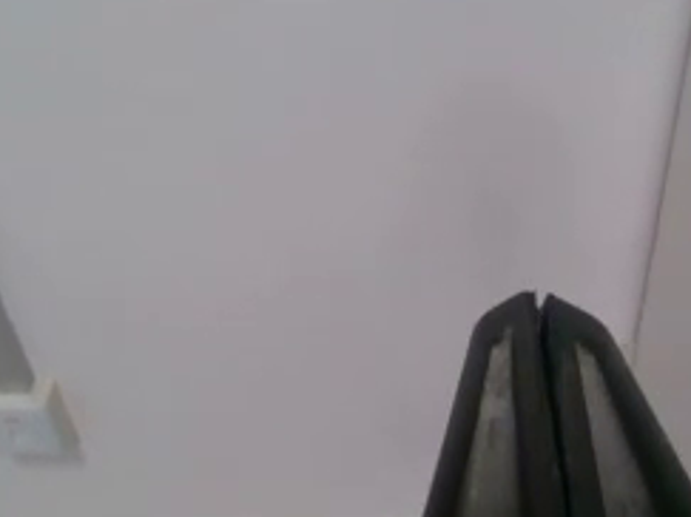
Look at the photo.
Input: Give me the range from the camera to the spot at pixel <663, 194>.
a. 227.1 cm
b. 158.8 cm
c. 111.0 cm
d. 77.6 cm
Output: d. 77.6 cm
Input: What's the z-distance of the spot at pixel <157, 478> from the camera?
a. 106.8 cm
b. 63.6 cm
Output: a. 106.8 cm
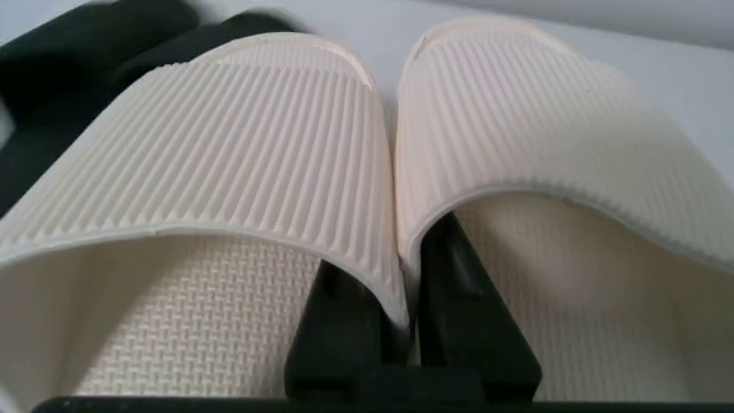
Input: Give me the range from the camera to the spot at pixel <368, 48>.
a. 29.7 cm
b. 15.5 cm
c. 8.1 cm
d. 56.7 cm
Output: a. 29.7 cm
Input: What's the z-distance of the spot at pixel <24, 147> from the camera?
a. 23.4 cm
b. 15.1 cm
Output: a. 23.4 cm
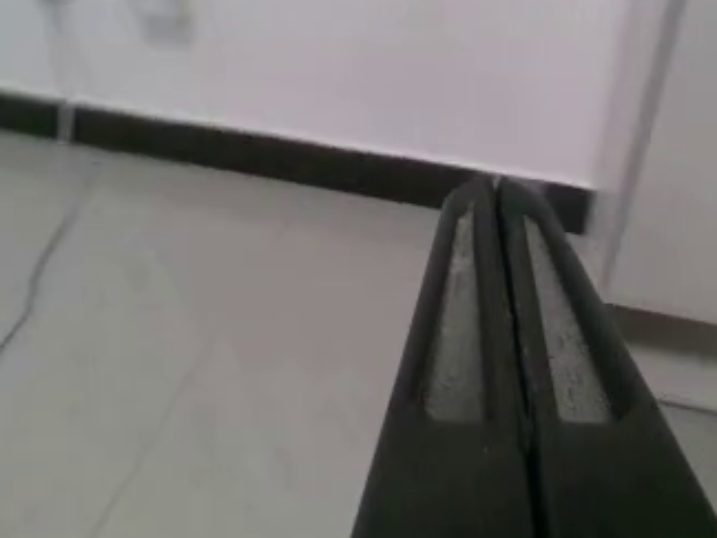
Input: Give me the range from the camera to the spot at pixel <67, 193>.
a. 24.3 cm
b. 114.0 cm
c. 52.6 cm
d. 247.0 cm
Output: b. 114.0 cm
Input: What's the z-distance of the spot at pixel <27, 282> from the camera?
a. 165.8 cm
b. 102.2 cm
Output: b. 102.2 cm
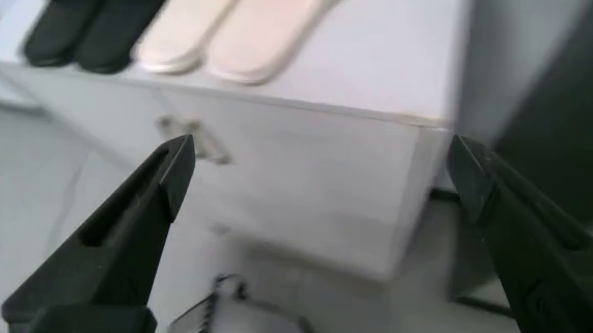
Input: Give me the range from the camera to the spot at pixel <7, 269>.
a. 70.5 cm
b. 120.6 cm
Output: b. 120.6 cm
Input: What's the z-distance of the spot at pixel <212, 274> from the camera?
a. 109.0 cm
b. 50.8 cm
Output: a. 109.0 cm
